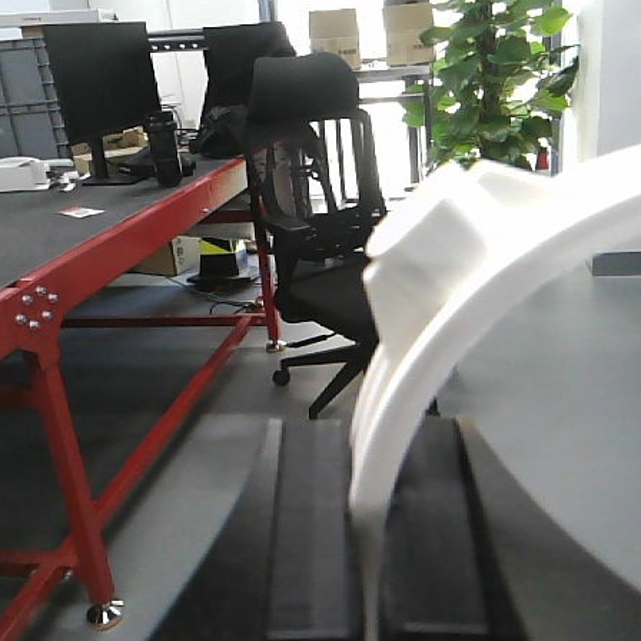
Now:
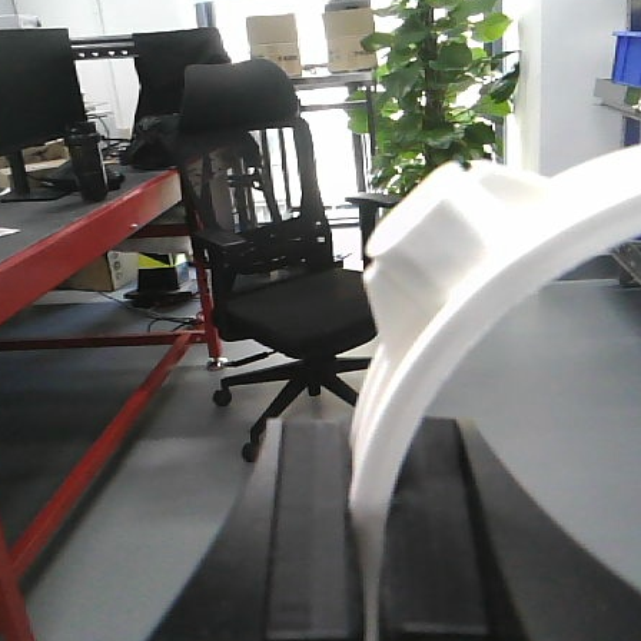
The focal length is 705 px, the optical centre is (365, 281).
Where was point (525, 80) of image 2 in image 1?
[584, 74]
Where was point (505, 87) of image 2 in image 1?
[563, 82]
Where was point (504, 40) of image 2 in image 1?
[563, 35]
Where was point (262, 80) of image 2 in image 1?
[326, 73]
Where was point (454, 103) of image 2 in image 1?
[511, 97]
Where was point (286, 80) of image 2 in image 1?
[349, 73]
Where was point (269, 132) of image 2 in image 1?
[328, 123]
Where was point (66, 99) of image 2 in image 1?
[142, 89]
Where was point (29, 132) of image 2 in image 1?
[110, 120]
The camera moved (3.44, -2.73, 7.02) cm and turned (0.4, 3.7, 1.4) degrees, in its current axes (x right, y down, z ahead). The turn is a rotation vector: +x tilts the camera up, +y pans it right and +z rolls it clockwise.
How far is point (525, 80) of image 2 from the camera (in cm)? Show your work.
Same point in image 1: (584, 74)
Lens distortion: small
With the camera's turn undone = (584, 74) rotated by (-0.4, -3.7, -1.4) degrees = (530, 78)
Disparity in x = 530 - 525 = 5 px, too small to triangulate
Estimated depth ≈ 309.6 cm
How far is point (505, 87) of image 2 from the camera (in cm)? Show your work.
Same point in image 1: (563, 82)
Lens distortion: small
With the camera's turn undone = (563, 82) rotated by (-0.4, -3.7, -1.4) degrees = (510, 86)
Disparity in x = 510 - 505 = 5 px, too small to triangulate
Estimated depth ≈ 323.1 cm
